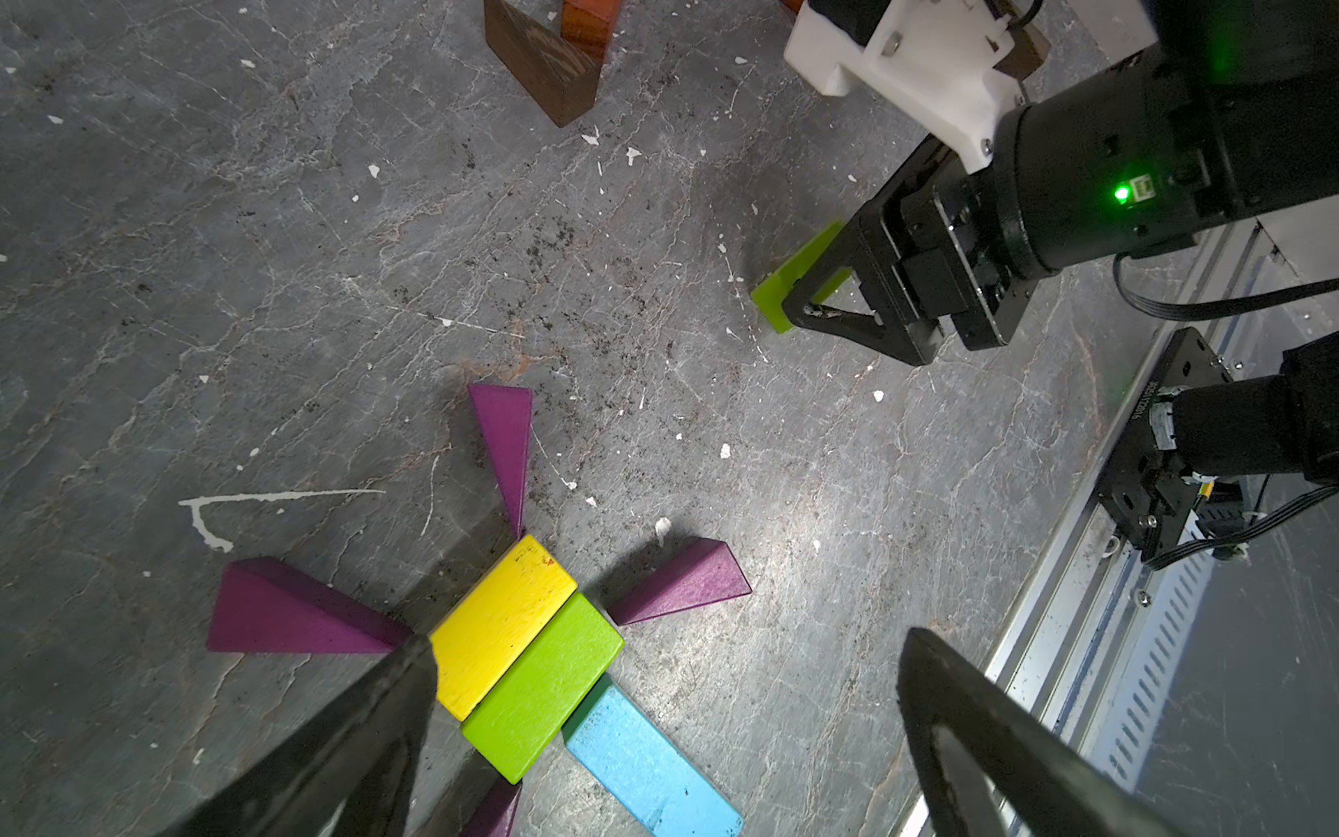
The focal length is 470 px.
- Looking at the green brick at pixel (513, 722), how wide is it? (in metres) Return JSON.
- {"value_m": 0.029}
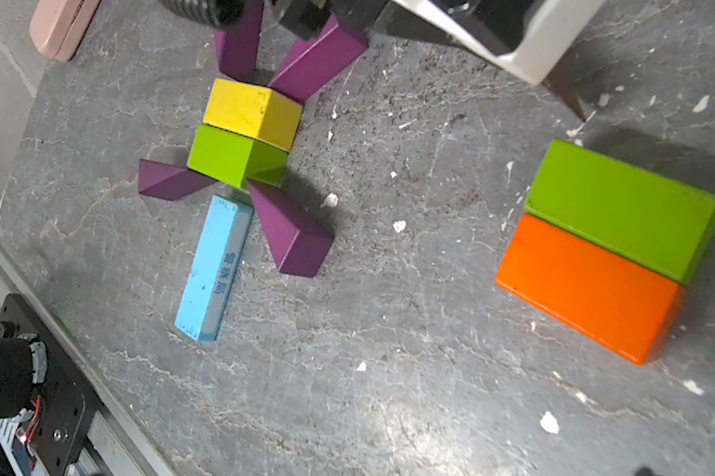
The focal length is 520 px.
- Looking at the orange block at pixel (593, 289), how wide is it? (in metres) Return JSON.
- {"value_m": 0.029}
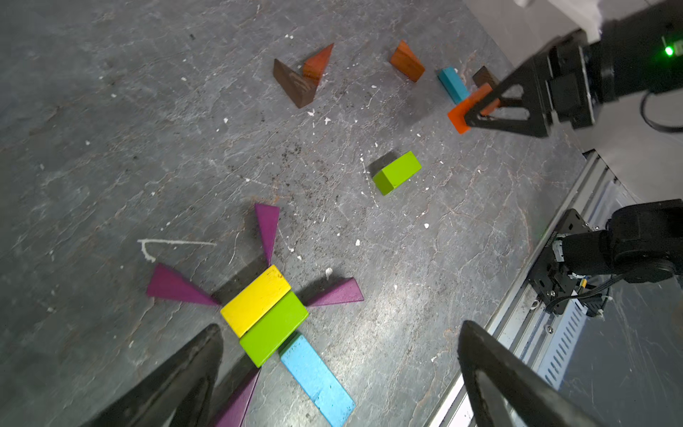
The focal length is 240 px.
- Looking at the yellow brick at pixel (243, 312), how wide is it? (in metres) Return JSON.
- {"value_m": 0.029}
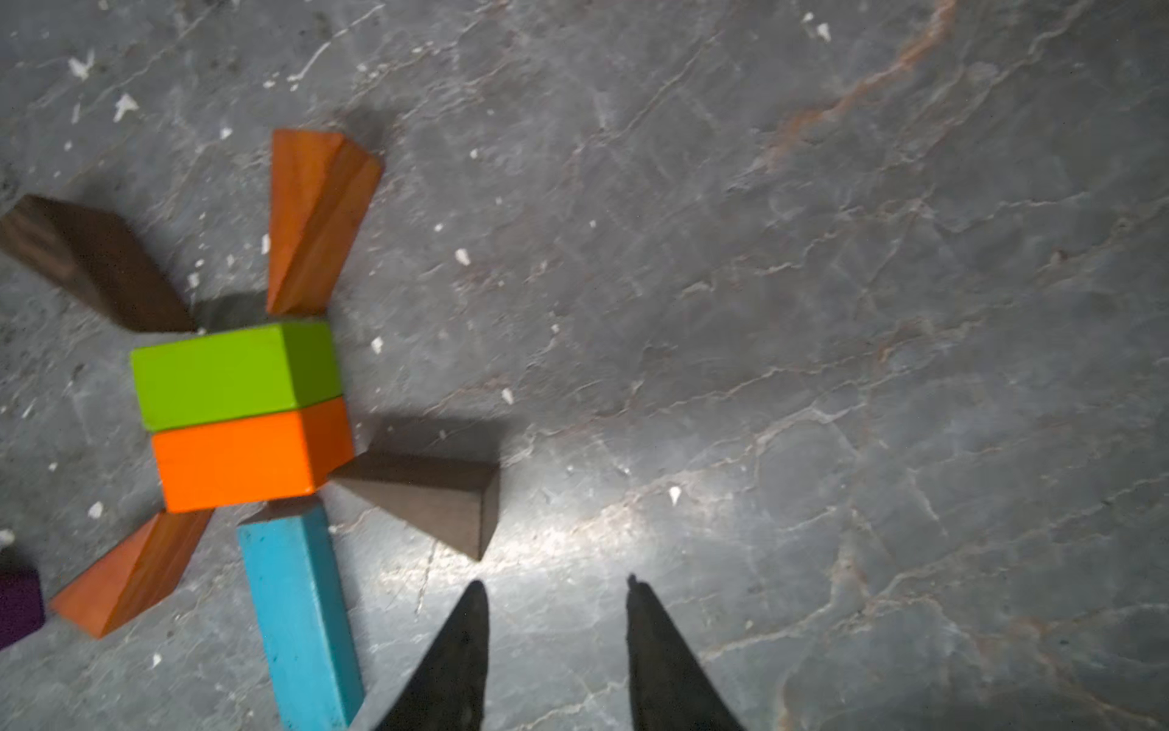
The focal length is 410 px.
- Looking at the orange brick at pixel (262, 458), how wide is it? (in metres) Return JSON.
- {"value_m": 0.029}
